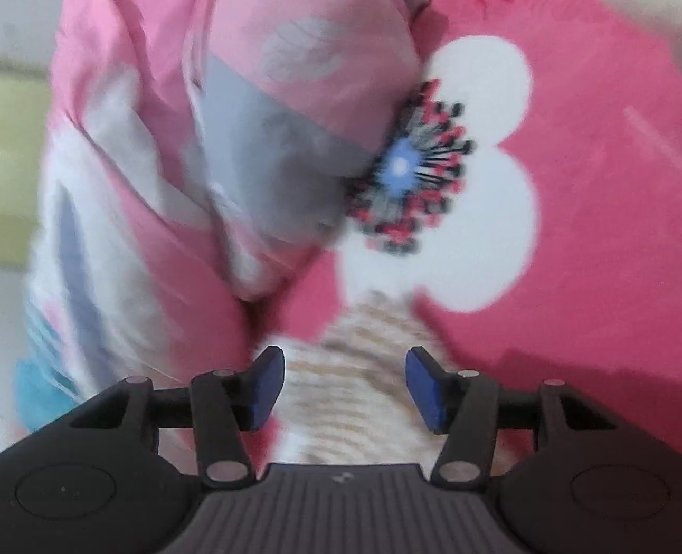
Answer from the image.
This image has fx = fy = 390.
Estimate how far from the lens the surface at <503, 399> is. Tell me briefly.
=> Estimated at 0.08 m.
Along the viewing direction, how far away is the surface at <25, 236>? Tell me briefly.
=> 1.56 m from the camera.
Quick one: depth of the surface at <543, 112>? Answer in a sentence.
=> It's roughly 0.19 m from the lens.
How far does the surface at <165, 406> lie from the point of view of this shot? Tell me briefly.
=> Roughly 0.08 m.
